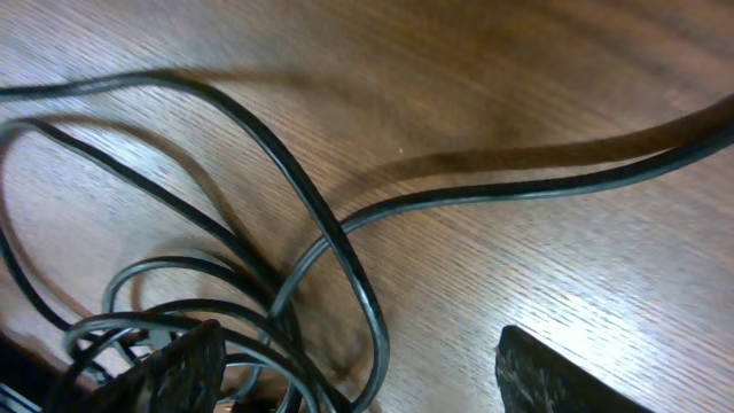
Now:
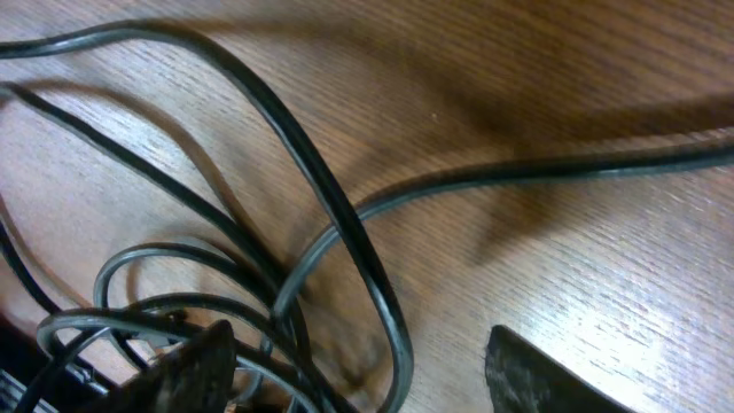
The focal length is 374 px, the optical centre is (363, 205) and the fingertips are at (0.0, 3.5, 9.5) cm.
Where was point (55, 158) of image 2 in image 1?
[67, 182]
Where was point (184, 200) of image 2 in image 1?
[190, 218]
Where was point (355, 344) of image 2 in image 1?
[342, 338]
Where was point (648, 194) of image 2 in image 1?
[561, 211]
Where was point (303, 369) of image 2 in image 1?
[298, 360]
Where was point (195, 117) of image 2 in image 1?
[203, 149]
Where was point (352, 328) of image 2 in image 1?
[339, 324]
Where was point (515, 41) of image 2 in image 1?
[460, 99]
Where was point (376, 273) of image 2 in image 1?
[360, 274]
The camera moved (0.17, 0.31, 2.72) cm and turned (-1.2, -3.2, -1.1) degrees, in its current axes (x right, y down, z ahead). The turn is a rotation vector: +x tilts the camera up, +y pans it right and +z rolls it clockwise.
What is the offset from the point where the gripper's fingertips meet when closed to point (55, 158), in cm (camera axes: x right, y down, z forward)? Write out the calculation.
Match in image 1: (67, 182)
Lens distortion: small
Corrected for the turn = (67, 182) rotated by (1.2, 3.2, 1.1) degrees = (100, 170)
Parallax in x = 100 − 55 = 45 px
Pixels from centre = 100 − 363 = -263 px
Depth = (focal length × move right − pixels from centre × move ahead) / parallax = (374 × 0.17 − (-263) × 2.72) / 45 = (63.58 − (-715.36)) / 45 = 778.94 / 45 = 17.3 cm
Right of the camera ≈ -14.5 cm
Down from the camera ≈ -2.2 cm
From the fingertips = (right, down, depth) − fingertips = (-14.5, -2.2, 17.3) − (0.0, 3.5, 9.5) = (-14.5, -5.7, 7.8) cm
Is that point where the fingertips would close? no
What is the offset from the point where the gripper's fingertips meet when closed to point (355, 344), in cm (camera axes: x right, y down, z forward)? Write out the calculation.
Match in image 1: (342, 338)
Lens distortion: small
Corrected for the turn = (342, 338) rotated by (1.2, 3.2, 1.1) degrees = (361, 329)
Parallax in y = 329 − 344 = -15 px
Pixels from centre = 329 − 205 = 124 px
Depth = (focal length × move down − pixels from centre × move ahead) / parallax = (374 × 0.31 − 124 × 2.72) / (-15) = (115.94 − 337.28) / (-15) = -221.34 / (-15) = 14.8 cm
Right of the camera = (x − centre x) × depth / focal length = (355 − 363) × 14.8 / 374 = -0.3 cm
Down from the camera = (y − centre y) × depth / focal length = (344 − 205) × 14.8 / 374 = 5.5 cm
From the fingertips = (right, down, depth) − fingertips = (-0.3, 5.5, 14.8) − (0.0, 3.5, 9.5) = (-0.3, 2.0, 5.3) cm
Is that point where the fingertips would close? no
